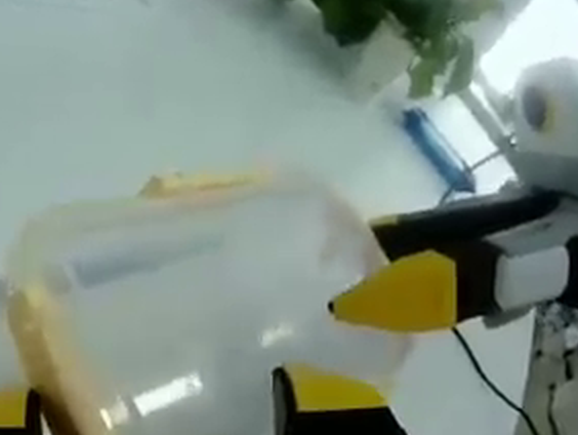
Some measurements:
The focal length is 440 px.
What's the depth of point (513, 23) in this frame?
156.8 inches.
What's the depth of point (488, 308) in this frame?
6.1 inches.
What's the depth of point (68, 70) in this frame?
9.8 inches.
